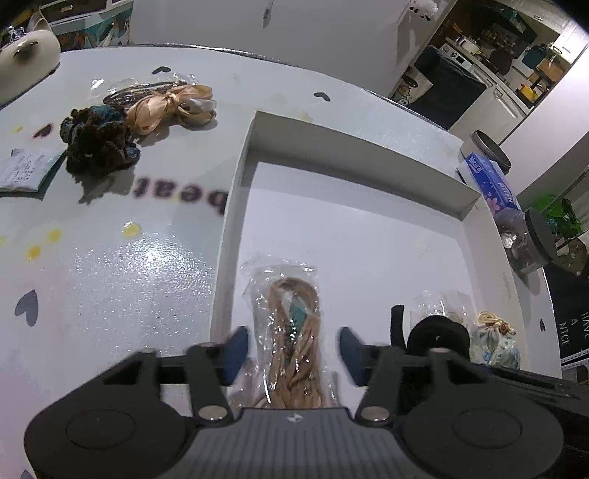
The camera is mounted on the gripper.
pixel (416, 54) camera range:
77 cm.
farther from camera (pixel (441, 278) vs pixel (157, 316)):
Pixel (441, 278).
viewer distance to pixel (141, 144):
24 cm.
depth to pixel (147, 148):
24 cm.
